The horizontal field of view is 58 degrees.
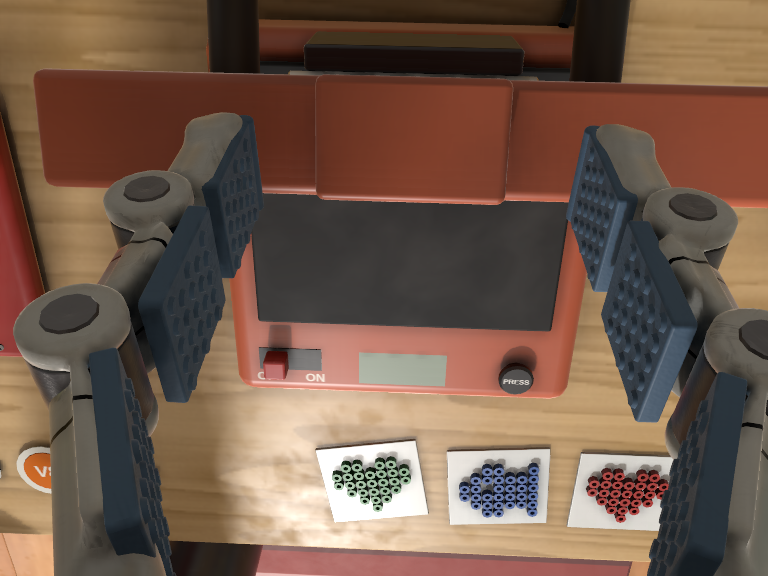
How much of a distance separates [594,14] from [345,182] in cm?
8.2

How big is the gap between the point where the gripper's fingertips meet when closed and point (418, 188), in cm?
2.0

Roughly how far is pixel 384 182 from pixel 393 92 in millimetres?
20

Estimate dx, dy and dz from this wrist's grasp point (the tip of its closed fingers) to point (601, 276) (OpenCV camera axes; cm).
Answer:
(3.5, 1.5, -0.7)

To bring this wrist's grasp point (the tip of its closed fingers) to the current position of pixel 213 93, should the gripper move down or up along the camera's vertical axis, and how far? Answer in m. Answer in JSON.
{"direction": "up", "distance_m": 0.030}

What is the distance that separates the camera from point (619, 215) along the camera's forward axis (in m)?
0.12

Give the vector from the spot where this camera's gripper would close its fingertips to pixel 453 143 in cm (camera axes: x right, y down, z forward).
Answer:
(0.9, -1.5, 1.6)

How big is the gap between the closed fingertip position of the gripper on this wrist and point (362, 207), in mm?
249

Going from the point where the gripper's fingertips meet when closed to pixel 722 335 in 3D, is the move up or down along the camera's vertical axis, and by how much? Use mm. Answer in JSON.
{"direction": "down", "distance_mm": 24}

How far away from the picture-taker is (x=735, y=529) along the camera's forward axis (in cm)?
7.2

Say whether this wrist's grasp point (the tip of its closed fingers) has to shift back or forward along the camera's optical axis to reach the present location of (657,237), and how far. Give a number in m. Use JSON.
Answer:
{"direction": "back", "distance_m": 0.022}

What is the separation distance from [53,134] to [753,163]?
174mm

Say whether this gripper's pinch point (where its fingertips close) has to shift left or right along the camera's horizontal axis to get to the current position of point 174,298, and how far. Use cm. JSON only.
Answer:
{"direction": "left", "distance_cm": 3.7}

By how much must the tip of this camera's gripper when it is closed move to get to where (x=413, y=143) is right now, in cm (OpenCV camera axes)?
(0.0, -1.5, 1.6)

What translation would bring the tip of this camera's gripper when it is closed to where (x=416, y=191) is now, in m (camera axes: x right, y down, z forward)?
(0.001, -0.005, 0.019)

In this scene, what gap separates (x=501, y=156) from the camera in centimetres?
15.5

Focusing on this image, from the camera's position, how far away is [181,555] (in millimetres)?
749

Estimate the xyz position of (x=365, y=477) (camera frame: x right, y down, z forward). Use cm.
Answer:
(-1.5, 15.2, 55.2)

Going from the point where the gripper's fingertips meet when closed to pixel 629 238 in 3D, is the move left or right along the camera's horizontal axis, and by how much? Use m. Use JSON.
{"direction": "right", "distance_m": 0.034}

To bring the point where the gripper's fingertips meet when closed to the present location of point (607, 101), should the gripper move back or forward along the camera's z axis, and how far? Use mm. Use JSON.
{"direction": "forward", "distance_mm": 27}
